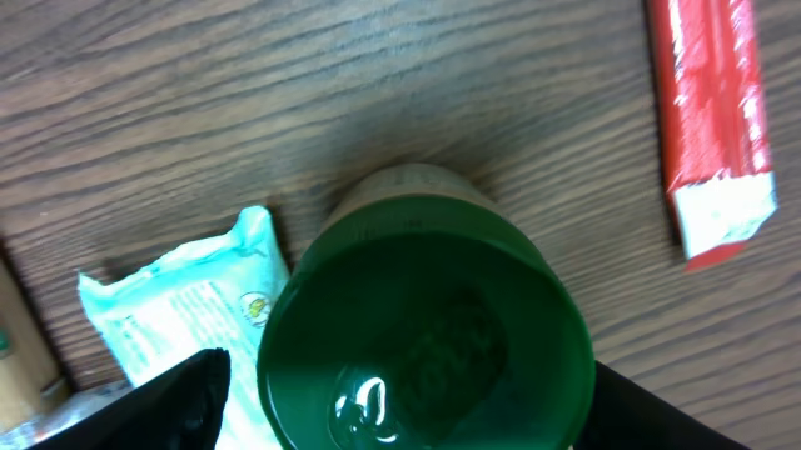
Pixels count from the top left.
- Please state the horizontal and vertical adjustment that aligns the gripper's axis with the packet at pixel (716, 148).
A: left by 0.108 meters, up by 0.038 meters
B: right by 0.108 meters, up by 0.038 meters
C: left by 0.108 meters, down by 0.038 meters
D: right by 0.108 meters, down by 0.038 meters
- B: right by 0.108 meters, up by 0.038 meters
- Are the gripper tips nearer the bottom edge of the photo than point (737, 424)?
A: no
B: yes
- A: no
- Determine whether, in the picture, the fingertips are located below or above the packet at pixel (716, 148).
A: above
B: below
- B: below
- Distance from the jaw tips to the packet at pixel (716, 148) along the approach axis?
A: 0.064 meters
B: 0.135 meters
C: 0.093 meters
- A: 0.064 meters
